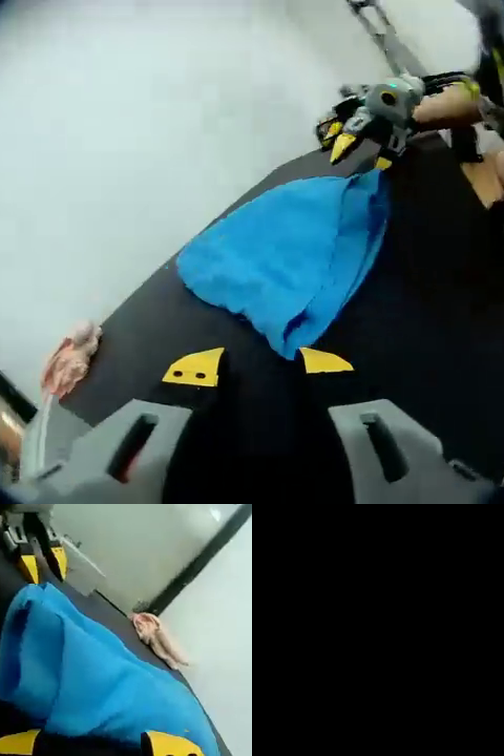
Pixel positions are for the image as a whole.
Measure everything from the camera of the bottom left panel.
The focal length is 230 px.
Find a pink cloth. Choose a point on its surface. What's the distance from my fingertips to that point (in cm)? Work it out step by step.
Where the fingertips would meet: at (115, 721), depth ~ 12.8 cm
Pink cloth: at (162, 638), depth ~ 60.0 cm
Ahead = object depth - fingertip depth = 60.0 - 12.8 = 47.2 cm
Right of the fingertips ~ 16.5 cm
Down from the fingertips ~ -2.5 cm
Distance = sqrt(ahead**2 + right**2 + down**2) = sqrt(47.2**2 + 16.5**2 + (-2.5)**2) = 50.1 cm
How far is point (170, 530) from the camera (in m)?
0.86
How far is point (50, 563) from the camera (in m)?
0.34
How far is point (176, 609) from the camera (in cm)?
92.6
